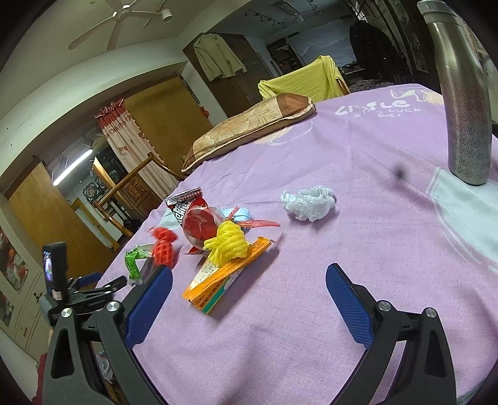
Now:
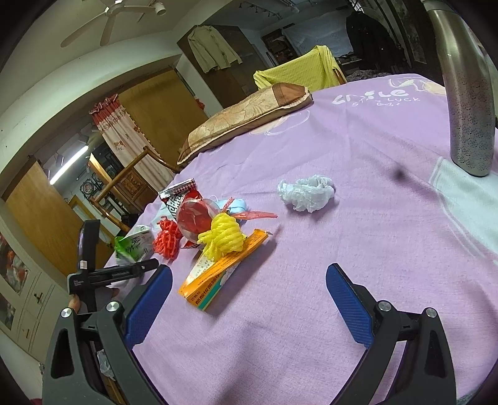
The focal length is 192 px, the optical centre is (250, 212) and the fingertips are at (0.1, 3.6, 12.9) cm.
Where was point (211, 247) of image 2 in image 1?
[216, 253]
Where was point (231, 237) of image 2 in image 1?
[235, 244]
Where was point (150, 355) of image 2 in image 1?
[152, 357]
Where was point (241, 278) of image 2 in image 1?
[244, 284]
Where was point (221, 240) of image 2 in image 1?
[227, 246]
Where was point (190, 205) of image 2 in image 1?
[196, 213]
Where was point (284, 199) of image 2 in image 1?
[287, 209]
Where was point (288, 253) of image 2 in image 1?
[290, 260]
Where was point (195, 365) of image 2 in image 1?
[197, 366]
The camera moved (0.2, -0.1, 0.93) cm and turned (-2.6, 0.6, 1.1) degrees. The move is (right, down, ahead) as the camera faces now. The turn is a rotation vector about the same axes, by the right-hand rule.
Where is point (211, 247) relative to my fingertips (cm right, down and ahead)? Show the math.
In image 1: (216, 253)
Lens distortion: small
Corrected for the turn = (216, 253) rotated by (2.6, -0.6, -1.1) degrees = (215, 245)
Shift in x = 215 − 211 = 4 px, too small to triangulate
Depth ≈ 18.7 cm
Right of the camera = (x − centre x) × depth / focal length = (211 − 250) × 18.7 / 192 = -3.8 cm
Down from the camera = (y − centre y) × depth / focal length = (247 − 212) × 18.7 / 192 = 3.4 cm
From the fingertips = (right, down, depth) − fingertips = (-3.8, 3.4, 18.7) − (0.1, 3.6, 12.9) = (-3.9, -0.2, 5.8) cm
Would closing now pinch that exact spot? no
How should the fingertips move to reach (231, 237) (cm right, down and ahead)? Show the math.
In image 1: (235, 244)
Lens distortion: small
Corrected for the turn = (235, 244) rotated by (2.6, -0.6, -1.1) degrees = (234, 235)
Shift in x = 234 − 231 = 3 px, too small to triangulate
Depth ≈ 17.7 cm
Right of the camera = (x − centre x) × depth / focal length = (231 − 250) × 17.7 / 192 = -1.8 cm
Down from the camera = (y − centre y) × depth / focal length = (237 − 212) × 17.7 / 192 = 2.3 cm
From the fingertips = (right, down, depth) − fingertips = (-1.8, 2.3, 17.7) − (0.1, 3.6, 12.9) = (-1.9, -1.3, 4.8) cm
Would closing now pinch that exact spot? no
